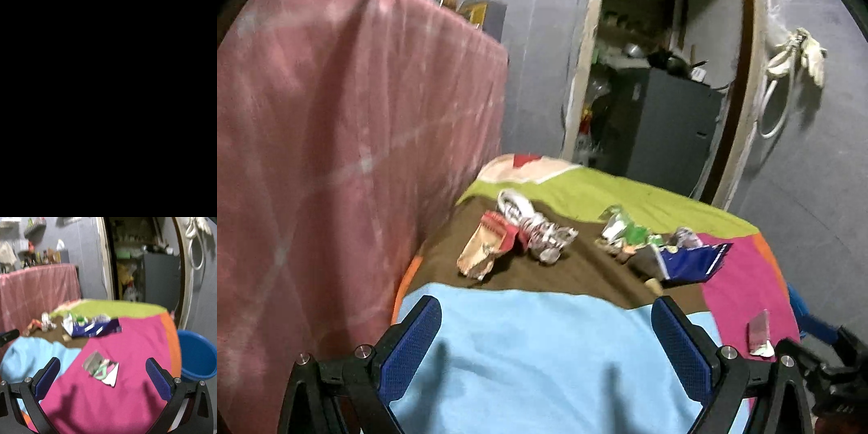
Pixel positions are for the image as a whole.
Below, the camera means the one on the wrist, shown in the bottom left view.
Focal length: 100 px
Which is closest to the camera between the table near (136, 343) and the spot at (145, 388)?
spot at (145, 388)
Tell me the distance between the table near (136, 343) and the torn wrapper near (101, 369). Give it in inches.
3.5
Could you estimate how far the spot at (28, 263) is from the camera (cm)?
56.7
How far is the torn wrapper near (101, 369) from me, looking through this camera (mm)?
155
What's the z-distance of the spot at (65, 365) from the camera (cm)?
16.1
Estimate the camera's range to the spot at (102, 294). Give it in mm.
831
